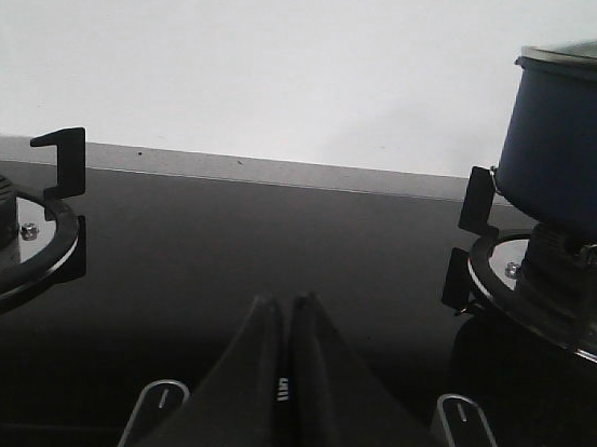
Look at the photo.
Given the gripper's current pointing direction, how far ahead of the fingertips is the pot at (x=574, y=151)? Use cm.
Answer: 16.4 cm
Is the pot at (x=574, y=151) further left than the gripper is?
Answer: no
